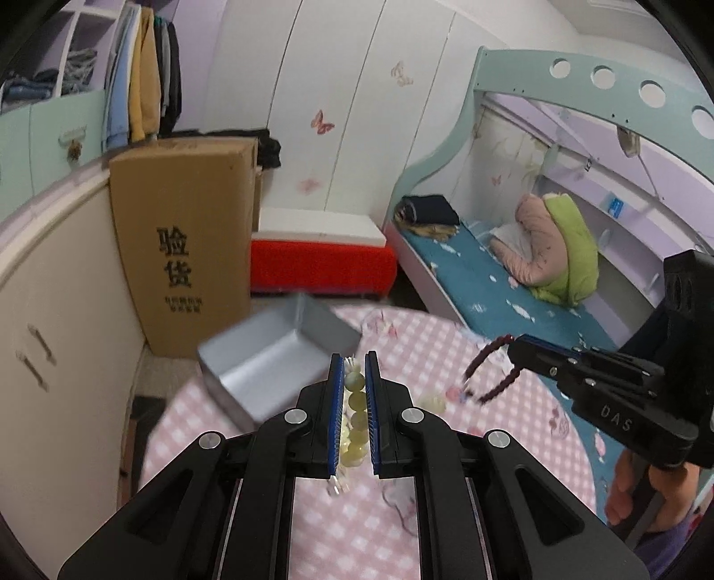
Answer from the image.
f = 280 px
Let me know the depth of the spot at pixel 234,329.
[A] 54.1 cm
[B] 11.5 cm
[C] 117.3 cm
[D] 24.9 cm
[D]
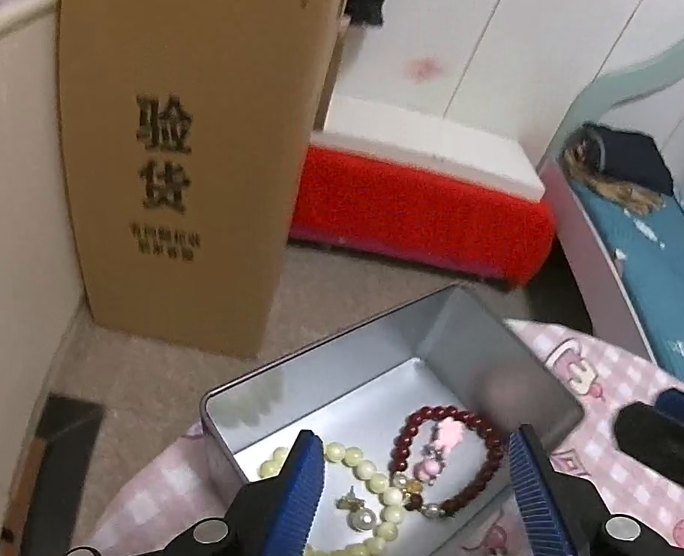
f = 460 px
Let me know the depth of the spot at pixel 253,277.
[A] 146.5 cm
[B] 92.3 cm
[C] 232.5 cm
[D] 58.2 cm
[B]
